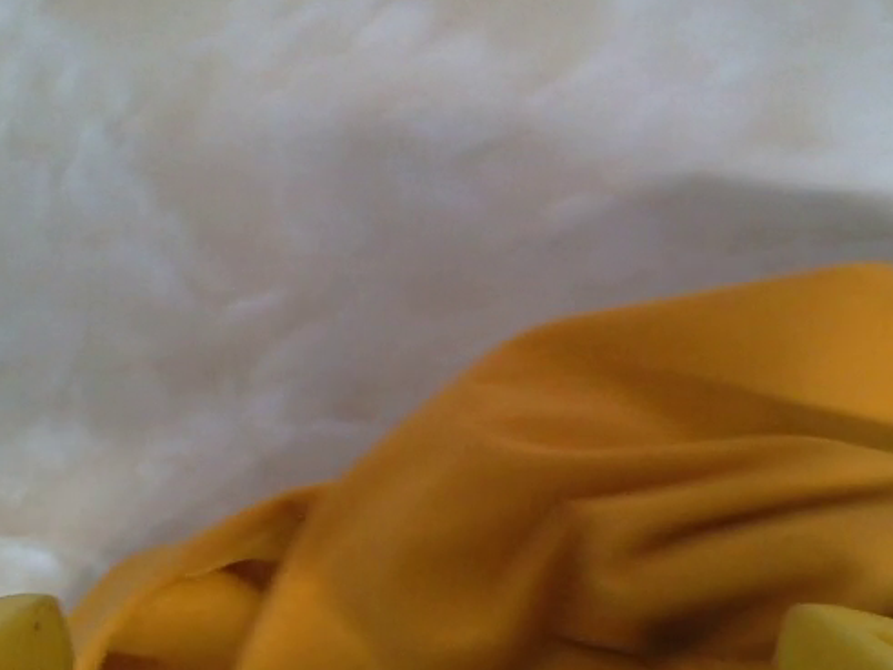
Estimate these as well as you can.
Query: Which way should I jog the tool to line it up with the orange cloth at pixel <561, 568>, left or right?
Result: right
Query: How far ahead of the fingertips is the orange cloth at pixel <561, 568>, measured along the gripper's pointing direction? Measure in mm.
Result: 46 mm
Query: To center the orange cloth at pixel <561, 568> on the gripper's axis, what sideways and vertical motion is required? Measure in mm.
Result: 28 mm to the right, 28 mm down
